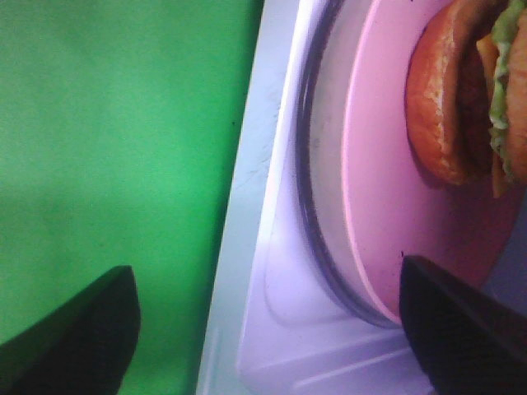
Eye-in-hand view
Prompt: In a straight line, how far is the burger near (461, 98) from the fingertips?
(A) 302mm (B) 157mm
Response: B

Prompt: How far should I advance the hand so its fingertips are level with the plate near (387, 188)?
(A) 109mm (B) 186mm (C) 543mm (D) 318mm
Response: A

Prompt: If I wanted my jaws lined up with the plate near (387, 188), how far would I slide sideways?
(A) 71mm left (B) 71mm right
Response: B

